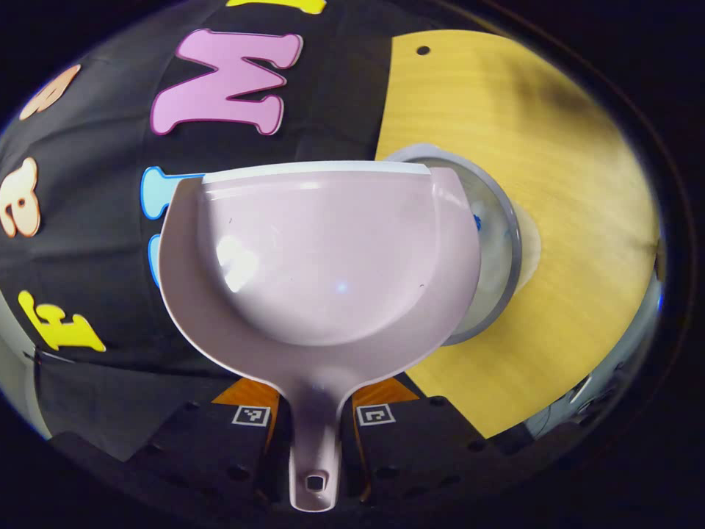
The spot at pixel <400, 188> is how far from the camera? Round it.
Roughly 14 centimeters

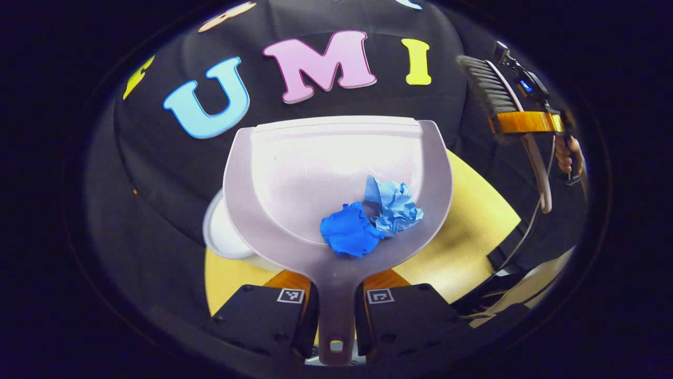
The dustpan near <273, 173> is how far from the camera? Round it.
Roughly 14 centimeters

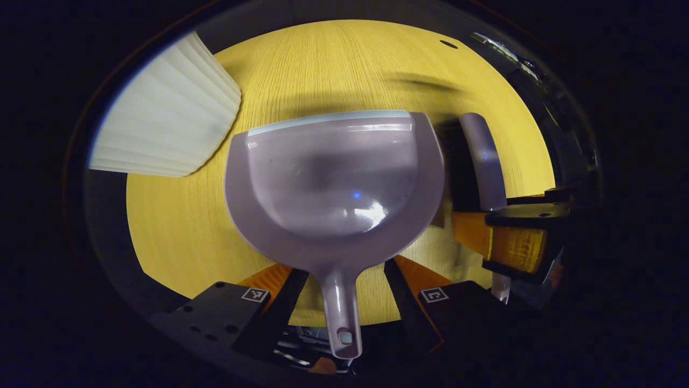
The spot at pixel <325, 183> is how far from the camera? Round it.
Roughly 14 centimeters

